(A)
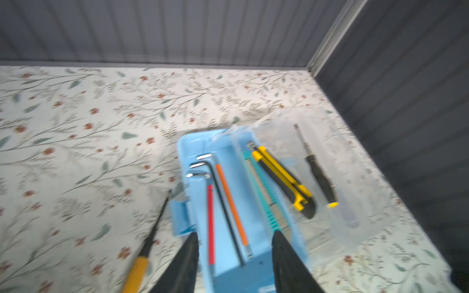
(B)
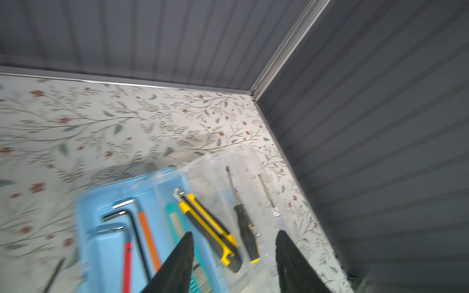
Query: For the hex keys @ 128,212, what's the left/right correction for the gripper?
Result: left: 19.5 cm
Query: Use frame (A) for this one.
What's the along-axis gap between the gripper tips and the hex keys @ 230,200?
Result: 18.9 cm
